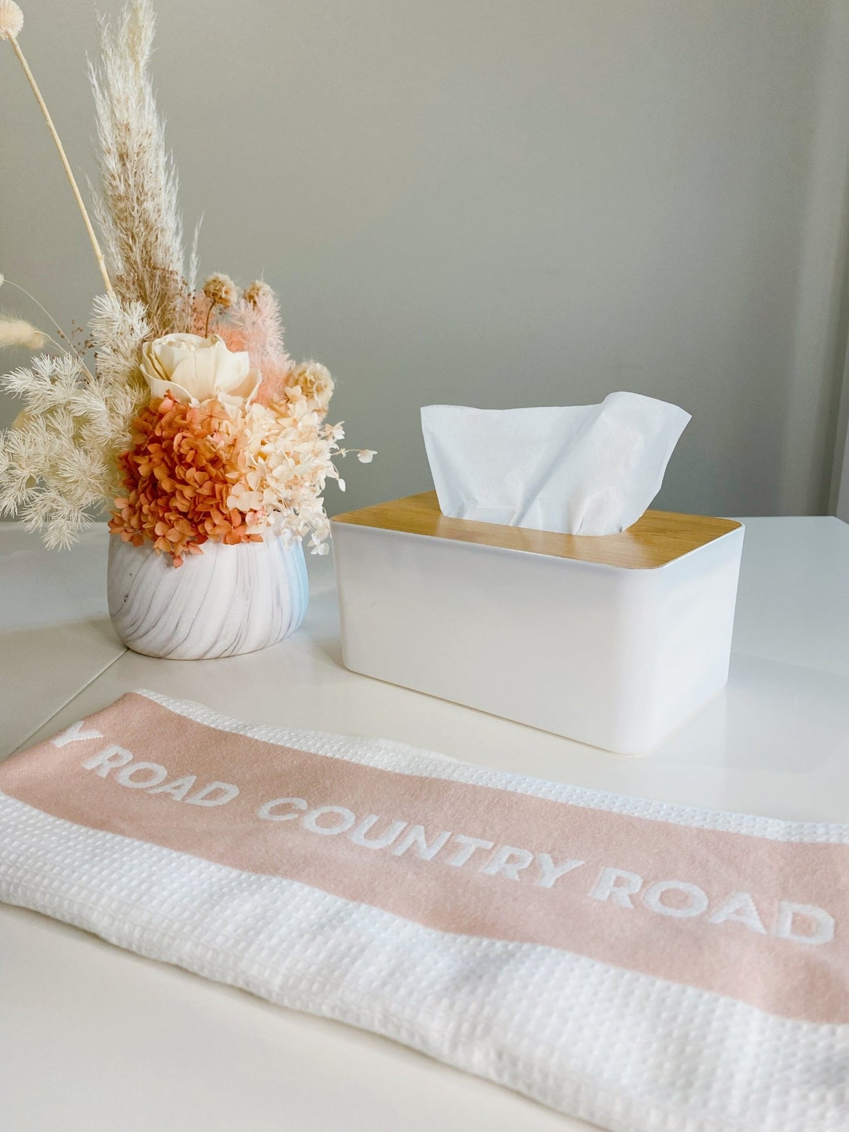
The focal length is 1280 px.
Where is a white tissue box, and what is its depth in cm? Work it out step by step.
Pixel: (543, 617)
Edges: (339, 590), (730, 641)
Span in the image = √((730 − 339)² + (641 − 590)²) = 394 px
Real span ≈ 21.4 cm
Depth = focal length × real span / span in the image = 1280 × 21.4 / 394 = 69.5 cm
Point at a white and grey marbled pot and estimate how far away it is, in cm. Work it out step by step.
Pixel: (206, 598)
Edges: (108, 603), (308, 593)
Span in the image = √((308 − 108)² + (603 − 593)²) = 200 px
Real span ≈ 12.7 cm
Depth = focal length × real span / span in the image = 1280 × 12.7 / 200 = 81.3 cm
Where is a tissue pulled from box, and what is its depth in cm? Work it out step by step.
Pixel: (553, 461)
Edges: (430, 467), (670, 454)
Span in the image = √((670 − 430)² + (467 − 454)²) = 240 px
Real span ≈ 13.7 cm
Depth = focal length × real span / span in the image = 1280 × 13.7 / 240 = 73.1 cm
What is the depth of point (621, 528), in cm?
71.4
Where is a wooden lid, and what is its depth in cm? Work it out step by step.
Pixel: (601, 549)
Edges: (336, 519), (741, 526)
Span in the image = √((741 − 336)² + (526 − 519)²) = 405 px
Real span ≈ 22.3 cm
Depth = focal length × real span / span in the image = 1280 × 22.3 / 405 = 70.5 cm
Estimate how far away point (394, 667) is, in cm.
75.8
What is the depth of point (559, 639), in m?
0.676
